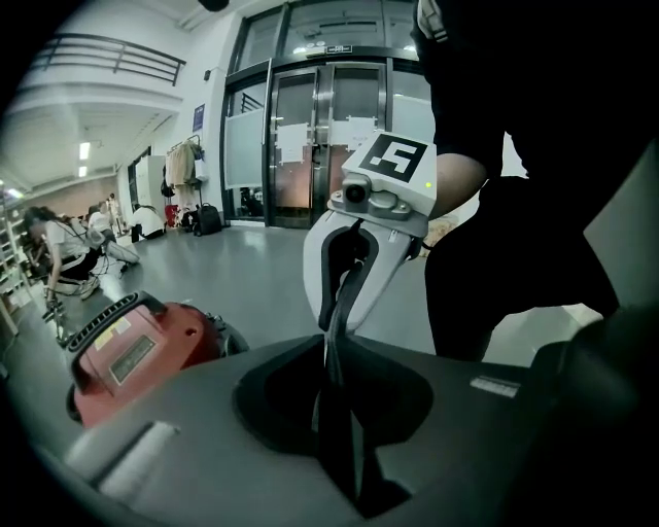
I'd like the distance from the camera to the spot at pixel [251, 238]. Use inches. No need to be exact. 68
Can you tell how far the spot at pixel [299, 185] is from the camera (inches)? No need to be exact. 75
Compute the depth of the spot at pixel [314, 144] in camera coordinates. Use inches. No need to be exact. 64
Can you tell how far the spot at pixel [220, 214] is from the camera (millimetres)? 2130
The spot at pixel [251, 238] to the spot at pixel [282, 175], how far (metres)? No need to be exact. 0.94
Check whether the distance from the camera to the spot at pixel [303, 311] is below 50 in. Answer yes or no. yes
